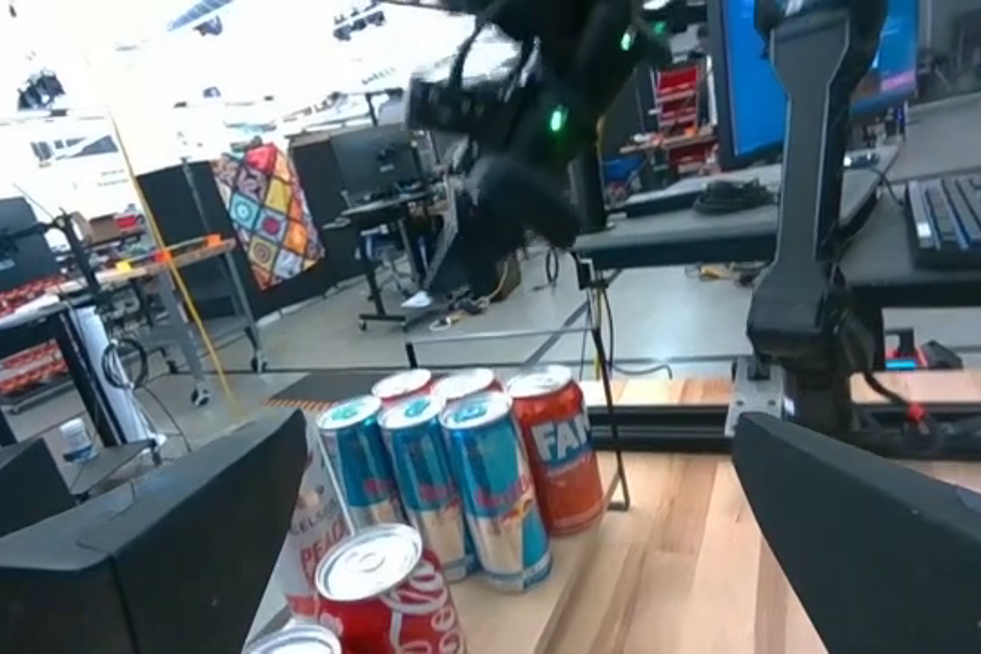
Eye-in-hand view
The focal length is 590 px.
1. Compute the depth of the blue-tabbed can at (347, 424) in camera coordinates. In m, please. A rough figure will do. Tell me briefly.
0.44 m, roughly.
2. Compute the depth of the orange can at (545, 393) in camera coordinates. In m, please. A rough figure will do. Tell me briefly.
0.44 m, roughly.
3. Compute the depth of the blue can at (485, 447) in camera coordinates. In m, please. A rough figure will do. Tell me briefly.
0.39 m, roughly.
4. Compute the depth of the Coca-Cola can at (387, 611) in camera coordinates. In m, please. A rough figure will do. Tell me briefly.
0.27 m, roughly.
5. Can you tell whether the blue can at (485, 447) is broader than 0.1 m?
No
